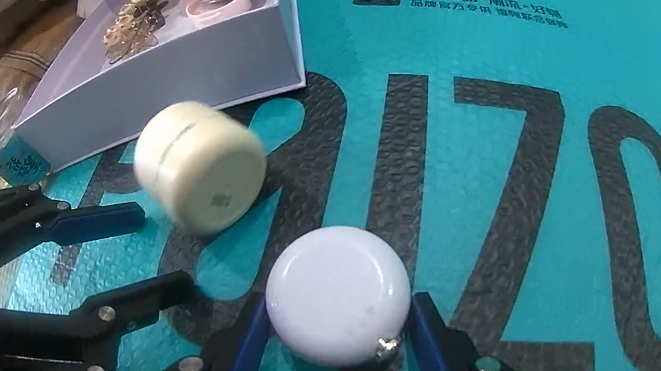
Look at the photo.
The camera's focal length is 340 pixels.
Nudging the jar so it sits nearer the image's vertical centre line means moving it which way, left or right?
Right.
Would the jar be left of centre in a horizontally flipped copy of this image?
No.
